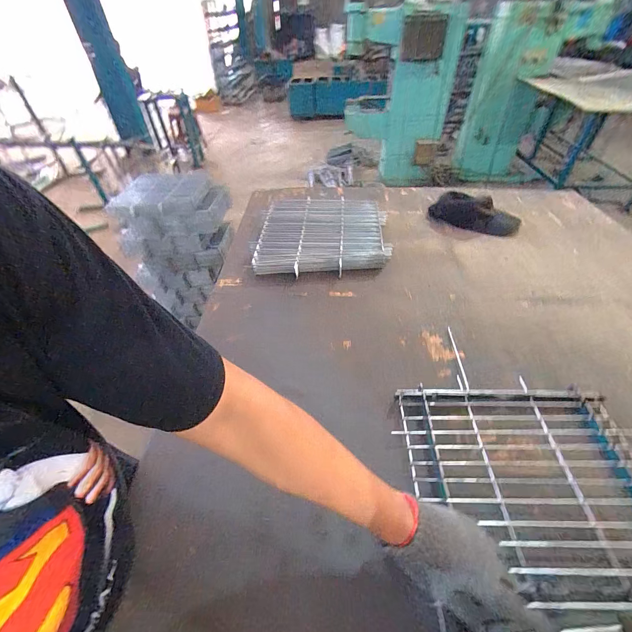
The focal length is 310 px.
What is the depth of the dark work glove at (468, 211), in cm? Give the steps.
Edge pixels: (431, 204), (521, 224)
Physical size ~ 28.8 cm
Size in the image = sqrt((521 - 431)**2 + (224 - 204)**2) = 92 px
Depth = focal length * physical size / size in the image = 310 * 28.8 / 92 = 97.0 cm
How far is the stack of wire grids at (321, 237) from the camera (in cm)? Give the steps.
Edge pixels: (252, 251), (391, 246)
Physical size ~ 42.7 cm
Size in the image = sqrt((391 - 252)**2 + (251 - 246)**2) = 139 px
Depth = focal length * physical size / size in the image = 310 * 42.7 / 139 = 95.2 cm
